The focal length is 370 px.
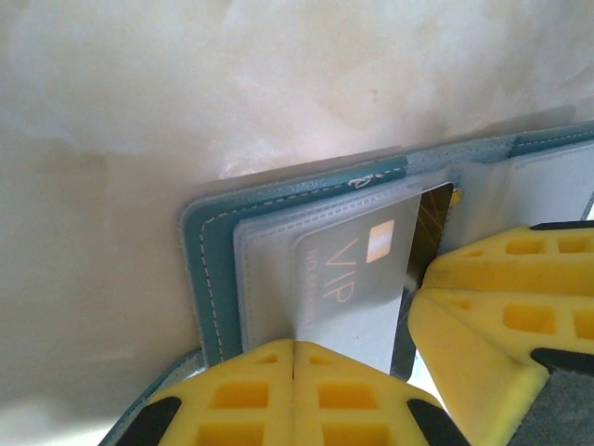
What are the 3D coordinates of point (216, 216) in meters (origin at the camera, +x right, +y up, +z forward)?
(-0.015, 0.002, 0.073)

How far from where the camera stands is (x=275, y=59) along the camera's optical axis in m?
0.07

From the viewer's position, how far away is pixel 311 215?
0.264ft

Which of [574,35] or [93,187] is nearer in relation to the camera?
[93,187]

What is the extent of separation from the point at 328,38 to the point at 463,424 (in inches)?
3.62

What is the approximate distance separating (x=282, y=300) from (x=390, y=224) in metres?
0.04

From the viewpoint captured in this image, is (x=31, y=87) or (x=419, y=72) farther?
(x=419, y=72)

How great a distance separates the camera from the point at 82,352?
7.7cm

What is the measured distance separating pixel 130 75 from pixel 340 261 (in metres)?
0.06

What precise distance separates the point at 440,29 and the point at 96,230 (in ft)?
0.28

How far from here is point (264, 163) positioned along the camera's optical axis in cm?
7.7

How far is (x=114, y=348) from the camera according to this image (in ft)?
0.26

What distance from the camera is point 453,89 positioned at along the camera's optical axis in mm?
93

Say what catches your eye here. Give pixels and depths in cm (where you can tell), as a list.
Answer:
- dark card (432, 218): 10.5 cm
- grey VIP card (357, 279): 9.8 cm
- clear sleeve (264, 279)

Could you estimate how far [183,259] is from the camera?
0.256ft

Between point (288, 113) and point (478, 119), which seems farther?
point (478, 119)

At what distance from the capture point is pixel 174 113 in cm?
6.3

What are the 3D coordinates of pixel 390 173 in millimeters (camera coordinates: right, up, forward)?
(25, 13, 91)
